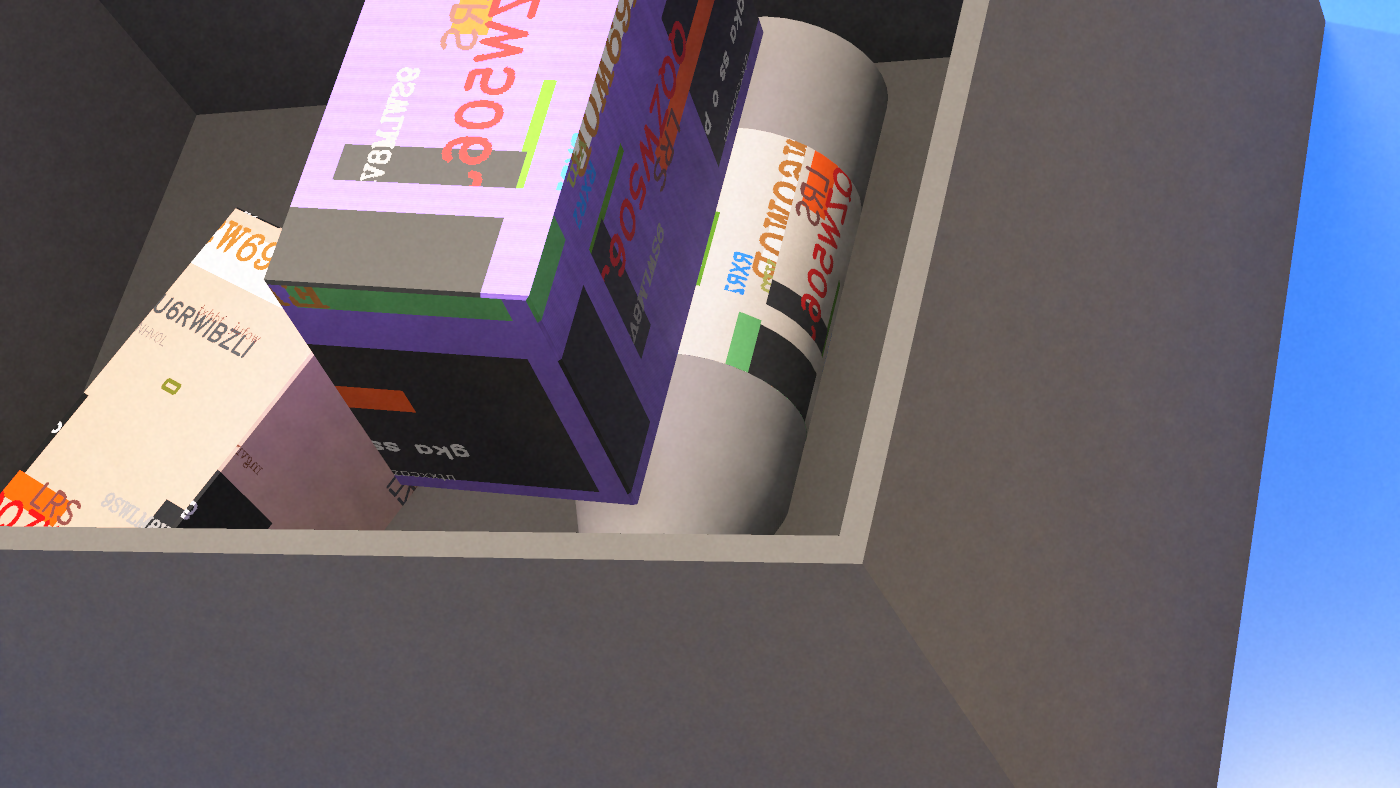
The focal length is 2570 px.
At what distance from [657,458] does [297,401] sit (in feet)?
0.38

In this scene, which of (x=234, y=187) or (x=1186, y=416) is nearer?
(x=1186, y=416)

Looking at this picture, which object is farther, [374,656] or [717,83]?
[717,83]

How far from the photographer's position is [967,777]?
0.49 metres

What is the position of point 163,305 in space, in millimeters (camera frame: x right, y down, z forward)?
(-157, -26, 752)

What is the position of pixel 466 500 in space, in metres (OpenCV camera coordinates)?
(-0.069, 0.031, 0.758)

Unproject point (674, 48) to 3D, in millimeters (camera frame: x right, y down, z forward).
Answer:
(-7, -88, 658)

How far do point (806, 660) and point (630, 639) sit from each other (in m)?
0.03

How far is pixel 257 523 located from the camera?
2.375 feet

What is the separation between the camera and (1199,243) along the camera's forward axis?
61.2cm

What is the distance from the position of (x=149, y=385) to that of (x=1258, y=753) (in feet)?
1.07

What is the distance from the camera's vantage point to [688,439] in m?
0.66

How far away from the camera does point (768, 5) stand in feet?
2.56

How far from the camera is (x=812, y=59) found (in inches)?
28.60

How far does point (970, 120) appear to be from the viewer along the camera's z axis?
47.2 centimetres

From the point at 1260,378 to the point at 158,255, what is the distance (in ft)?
1.28

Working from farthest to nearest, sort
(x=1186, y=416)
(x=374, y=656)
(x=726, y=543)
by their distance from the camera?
(x=1186, y=416) > (x=374, y=656) > (x=726, y=543)

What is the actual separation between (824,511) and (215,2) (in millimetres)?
287

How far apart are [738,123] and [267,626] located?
0.26 metres

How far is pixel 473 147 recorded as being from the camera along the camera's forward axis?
23.76 inches

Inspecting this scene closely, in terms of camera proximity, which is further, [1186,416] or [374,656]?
[1186,416]

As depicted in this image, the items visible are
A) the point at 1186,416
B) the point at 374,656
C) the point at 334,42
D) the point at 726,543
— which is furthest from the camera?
the point at 334,42

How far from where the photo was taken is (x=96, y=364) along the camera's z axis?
85.4 cm
